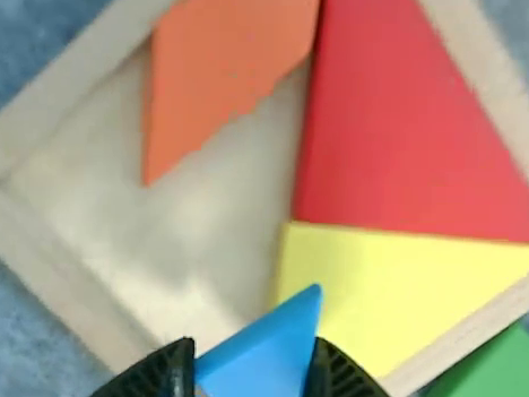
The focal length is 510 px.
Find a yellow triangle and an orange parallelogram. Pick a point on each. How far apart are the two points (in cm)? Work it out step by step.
Yellow triangle: at (389, 293), depth ≈ 13.0 cm
Orange parallelogram: at (219, 67), depth ≈ 11.2 cm
Offset across the image ≈ 6.6 cm
Depth offset = 13.0 - 11.2 = 1.8 cm
Total distance = √(offset across the image² + depth offset²) = √(6.6² + 1.8²) = 6.8 cm
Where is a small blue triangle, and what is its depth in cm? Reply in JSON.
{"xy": [262, 367], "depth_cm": 11.1}
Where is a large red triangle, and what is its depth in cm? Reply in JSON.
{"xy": [401, 123], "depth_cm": 11.7}
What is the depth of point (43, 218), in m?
0.13
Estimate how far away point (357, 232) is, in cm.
12.4
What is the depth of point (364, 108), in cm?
11.6
